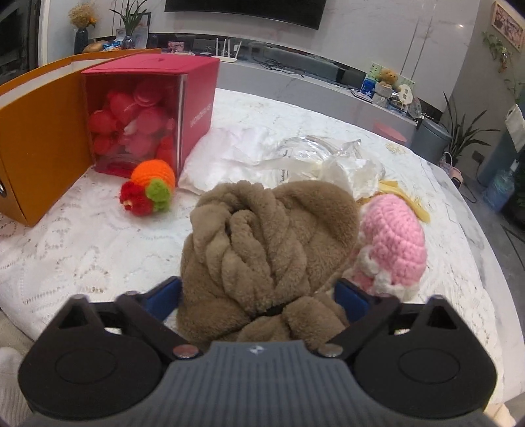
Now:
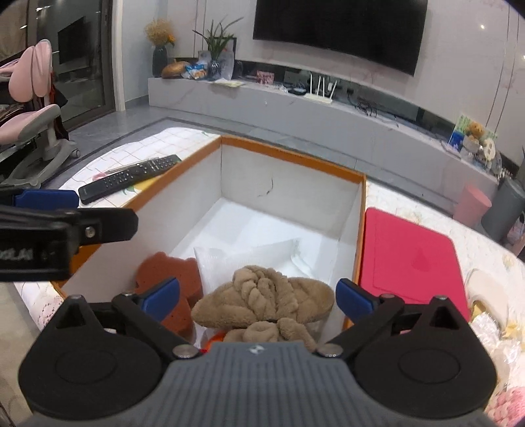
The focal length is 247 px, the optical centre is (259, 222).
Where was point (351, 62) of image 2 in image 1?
[257, 23]
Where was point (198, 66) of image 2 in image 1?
[115, 43]
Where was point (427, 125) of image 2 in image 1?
[337, 76]
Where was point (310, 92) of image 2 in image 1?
[216, 54]
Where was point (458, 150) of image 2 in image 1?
[371, 97]
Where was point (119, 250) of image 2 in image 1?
out of view
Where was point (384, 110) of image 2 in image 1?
[292, 66]
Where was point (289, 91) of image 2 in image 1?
[196, 55]
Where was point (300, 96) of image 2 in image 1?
[205, 58]
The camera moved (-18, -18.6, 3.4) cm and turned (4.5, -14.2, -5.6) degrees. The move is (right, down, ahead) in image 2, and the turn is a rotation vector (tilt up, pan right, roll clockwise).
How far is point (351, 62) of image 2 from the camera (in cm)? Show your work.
In image 1: (257, 23)
Lens distortion: too large to triangulate
Depth ~ 137.6 cm
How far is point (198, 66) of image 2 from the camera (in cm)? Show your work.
In image 1: (115, 43)
Lens distortion: too large to triangulate
Depth ~ 178.4 cm
